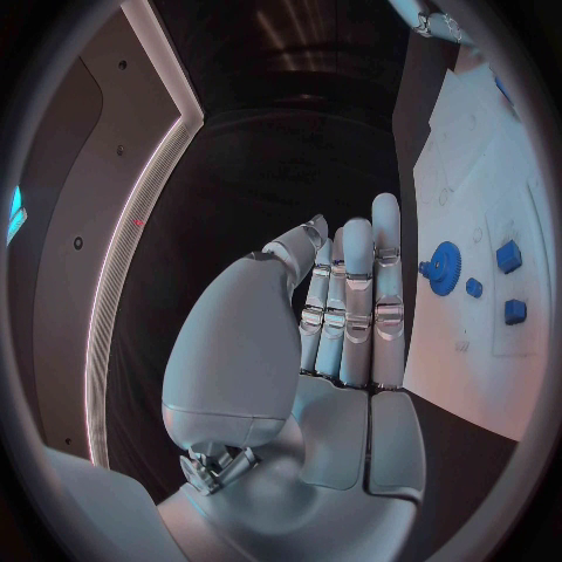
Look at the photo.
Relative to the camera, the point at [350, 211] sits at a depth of 0.595 meters.
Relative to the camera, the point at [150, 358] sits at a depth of 0.714 meters.
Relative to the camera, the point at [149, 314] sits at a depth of 0.781 meters.
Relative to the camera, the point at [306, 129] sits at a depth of 0.759 meters.
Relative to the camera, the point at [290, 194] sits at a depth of 0.685 meters.
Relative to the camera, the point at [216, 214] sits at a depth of 0.787 meters.
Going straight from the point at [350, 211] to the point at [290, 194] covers 0.270 meters.
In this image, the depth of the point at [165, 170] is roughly 1.046 meters.
